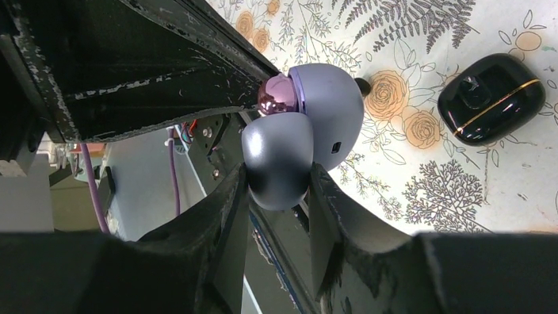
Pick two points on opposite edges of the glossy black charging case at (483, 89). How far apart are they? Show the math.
True size ≈ 4.4 cm
Opposite edges: (467, 67), (512, 130)
Apparent size = √((512 − 467)² + (130 − 67)²) = 77 px
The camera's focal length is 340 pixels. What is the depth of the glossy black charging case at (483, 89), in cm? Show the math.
Distance from the camera = focal length × true size / apparent size = 340 × 4.4 / 77 = 19.4 cm
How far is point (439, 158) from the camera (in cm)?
23.6
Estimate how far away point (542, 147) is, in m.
0.192
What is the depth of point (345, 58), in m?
0.298
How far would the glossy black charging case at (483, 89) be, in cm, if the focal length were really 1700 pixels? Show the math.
Distance from the camera = focal length × true size / apparent size = 1700 × 4.4 / 77 = 97.1 cm
